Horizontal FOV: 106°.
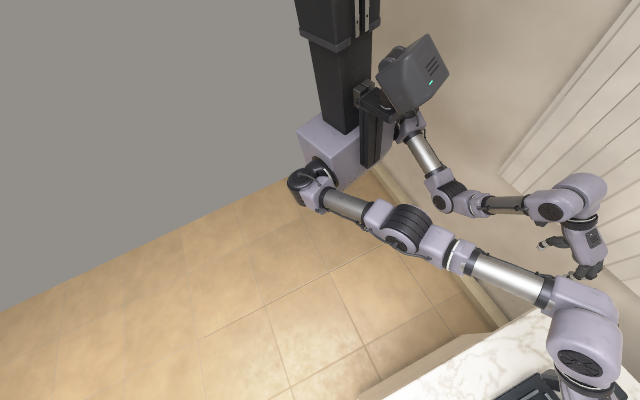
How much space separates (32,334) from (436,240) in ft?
9.611

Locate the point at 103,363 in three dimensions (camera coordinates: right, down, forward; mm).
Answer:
(-1483, 1120, 1670)

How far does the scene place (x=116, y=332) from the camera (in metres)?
1.763

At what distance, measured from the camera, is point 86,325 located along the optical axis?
5.983ft

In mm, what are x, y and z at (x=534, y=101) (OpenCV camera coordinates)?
(660, -303, 751)

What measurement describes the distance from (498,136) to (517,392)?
80.7 centimetres

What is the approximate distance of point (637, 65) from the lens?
0.509 m

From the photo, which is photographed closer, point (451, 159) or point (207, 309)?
point (451, 159)

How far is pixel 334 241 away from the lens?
1.854 m

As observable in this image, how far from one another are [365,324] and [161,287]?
5.097 feet

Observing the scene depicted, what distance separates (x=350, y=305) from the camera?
1.614 metres

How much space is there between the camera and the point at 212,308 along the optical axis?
5.719ft

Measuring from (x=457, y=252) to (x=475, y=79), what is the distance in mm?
751

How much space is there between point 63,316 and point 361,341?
2.274 m

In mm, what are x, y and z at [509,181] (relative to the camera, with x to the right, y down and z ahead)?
(722, -70, 929)

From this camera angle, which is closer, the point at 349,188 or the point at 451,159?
the point at 451,159

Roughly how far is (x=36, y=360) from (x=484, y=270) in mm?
2865

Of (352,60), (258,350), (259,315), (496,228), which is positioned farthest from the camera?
(259,315)

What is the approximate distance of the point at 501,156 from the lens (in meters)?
0.947

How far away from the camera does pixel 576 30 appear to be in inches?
23.35

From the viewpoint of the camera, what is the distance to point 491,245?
1237 mm

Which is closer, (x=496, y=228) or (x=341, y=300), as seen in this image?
(x=496, y=228)

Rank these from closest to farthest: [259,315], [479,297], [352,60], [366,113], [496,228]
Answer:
[352,60]
[366,113]
[496,228]
[479,297]
[259,315]
